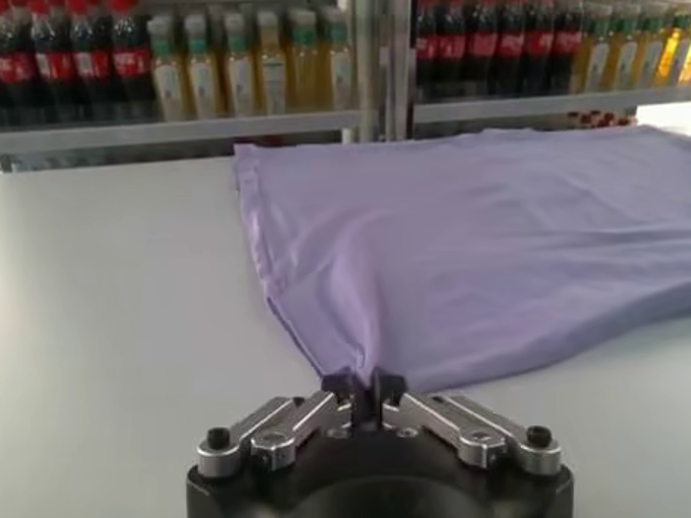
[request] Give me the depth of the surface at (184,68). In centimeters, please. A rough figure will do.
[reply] 99 centimeters.
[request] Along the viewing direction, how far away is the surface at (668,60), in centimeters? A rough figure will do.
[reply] 121 centimeters.
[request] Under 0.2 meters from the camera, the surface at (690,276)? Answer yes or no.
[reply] No.
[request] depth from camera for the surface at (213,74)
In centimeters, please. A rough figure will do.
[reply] 100 centimeters.
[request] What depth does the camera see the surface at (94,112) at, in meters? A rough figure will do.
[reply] 0.98 meters.
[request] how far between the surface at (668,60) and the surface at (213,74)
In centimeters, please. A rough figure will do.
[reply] 109 centimeters.
